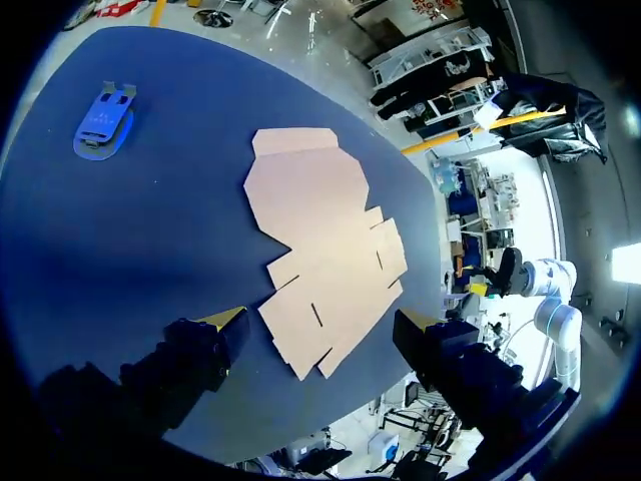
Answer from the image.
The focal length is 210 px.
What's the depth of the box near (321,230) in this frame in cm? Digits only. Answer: 32.8
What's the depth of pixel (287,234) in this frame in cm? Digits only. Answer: 28.6
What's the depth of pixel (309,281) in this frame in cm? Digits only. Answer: 30.2
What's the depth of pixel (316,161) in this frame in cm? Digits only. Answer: 34.6
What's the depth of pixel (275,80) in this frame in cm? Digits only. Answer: 30.5
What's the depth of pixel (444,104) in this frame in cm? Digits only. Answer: 250.8
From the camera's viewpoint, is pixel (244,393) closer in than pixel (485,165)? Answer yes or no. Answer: Yes.
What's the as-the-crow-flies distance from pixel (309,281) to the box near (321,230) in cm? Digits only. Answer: 7.9
